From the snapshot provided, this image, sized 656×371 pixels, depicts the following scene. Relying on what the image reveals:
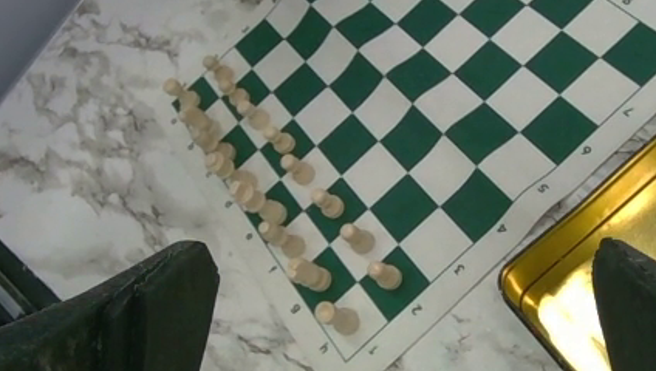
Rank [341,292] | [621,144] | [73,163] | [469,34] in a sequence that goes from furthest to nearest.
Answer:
[73,163] > [469,34] > [341,292] > [621,144]

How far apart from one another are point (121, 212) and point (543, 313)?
36.9cm

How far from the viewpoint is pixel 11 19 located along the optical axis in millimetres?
770

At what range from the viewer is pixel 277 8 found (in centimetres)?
59.6

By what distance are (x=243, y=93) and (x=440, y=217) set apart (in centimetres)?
21.7

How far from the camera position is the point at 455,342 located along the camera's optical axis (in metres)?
0.40

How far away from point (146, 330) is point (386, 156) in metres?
0.37

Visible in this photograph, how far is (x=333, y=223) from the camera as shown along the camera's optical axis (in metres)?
0.48

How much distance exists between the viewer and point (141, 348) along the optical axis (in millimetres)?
118

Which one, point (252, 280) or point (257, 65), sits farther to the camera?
point (257, 65)

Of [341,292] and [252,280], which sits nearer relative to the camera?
[341,292]

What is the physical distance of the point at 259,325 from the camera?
47.9 centimetres

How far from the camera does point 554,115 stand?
42.7 centimetres

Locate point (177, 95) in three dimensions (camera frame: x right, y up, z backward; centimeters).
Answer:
(-12.4, 7.6, -58.4)

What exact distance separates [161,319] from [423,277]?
32.0 cm

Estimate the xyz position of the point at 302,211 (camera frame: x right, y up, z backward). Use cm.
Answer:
(-1.7, -1.8, -49.7)

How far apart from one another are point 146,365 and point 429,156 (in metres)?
0.36

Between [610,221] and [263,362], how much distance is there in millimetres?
246

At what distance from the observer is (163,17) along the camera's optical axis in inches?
26.44

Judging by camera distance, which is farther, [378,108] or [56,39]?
[56,39]

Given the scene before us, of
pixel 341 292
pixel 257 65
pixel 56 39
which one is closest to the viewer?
pixel 341 292

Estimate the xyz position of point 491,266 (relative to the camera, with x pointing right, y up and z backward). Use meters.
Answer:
(0.102, -0.051, -0.409)

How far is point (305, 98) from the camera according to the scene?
0.54 m
